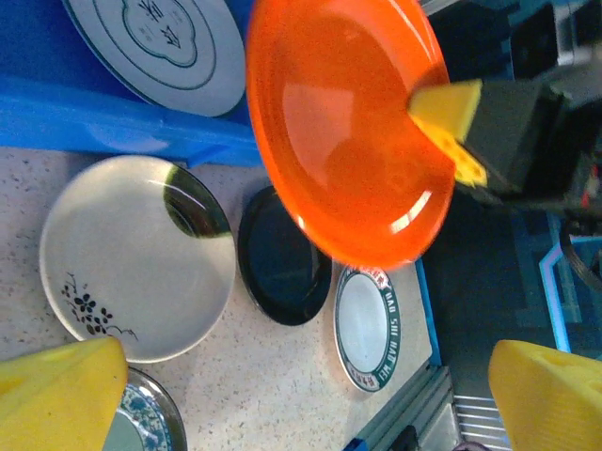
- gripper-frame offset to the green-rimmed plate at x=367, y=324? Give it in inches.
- 3.4 inches to the right / 11.3 inches down / 13.1 inches forward
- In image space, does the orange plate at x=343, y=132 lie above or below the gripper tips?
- above
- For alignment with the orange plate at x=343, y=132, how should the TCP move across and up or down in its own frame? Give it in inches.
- 0.7 inches to the right / 1.2 inches up
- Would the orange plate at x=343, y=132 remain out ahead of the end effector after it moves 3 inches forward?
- yes
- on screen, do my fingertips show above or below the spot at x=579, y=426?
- above
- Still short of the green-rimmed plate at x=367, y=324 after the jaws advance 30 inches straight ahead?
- no
